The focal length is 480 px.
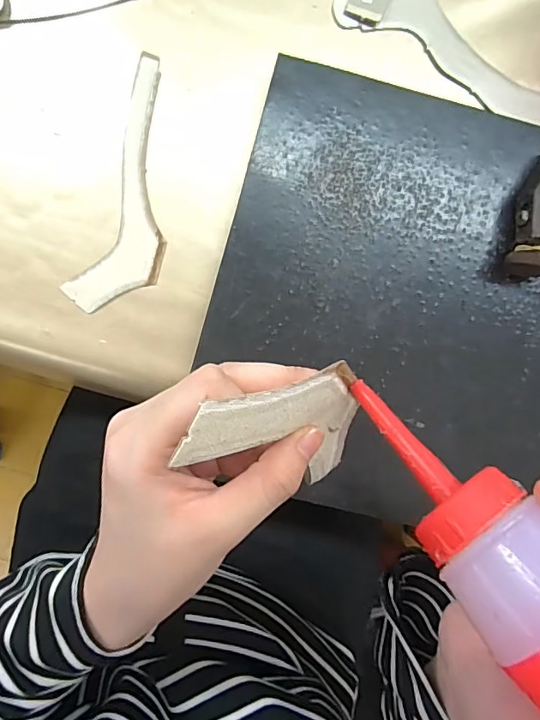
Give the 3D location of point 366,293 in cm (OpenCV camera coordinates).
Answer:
(6.8, -4.8, 34.3)

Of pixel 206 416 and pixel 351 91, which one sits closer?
pixel 206 416

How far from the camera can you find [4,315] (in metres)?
0.347

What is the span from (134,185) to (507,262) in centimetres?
27.2

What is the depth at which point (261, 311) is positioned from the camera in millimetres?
337

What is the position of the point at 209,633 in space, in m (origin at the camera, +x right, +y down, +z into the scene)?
(-0.045, 0.200, 0.368)

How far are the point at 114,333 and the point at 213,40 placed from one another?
22.8 cm

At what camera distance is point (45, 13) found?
0.330m

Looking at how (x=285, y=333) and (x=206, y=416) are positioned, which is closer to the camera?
(x=206, y=416)

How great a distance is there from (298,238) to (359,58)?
0.143 m

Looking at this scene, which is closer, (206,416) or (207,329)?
(206,416)

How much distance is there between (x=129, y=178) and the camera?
344 mm

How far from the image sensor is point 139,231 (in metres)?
0.349

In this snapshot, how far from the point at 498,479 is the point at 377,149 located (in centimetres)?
25.7

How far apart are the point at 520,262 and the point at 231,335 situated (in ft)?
0.662

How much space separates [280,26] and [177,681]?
458 millimetres

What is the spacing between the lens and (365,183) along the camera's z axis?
0.336 meters

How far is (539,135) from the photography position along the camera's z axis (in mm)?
343

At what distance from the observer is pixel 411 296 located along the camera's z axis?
1.132ft

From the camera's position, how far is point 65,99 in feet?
1.110

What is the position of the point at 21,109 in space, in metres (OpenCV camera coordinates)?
(-0.182, -0.184, 0.336)
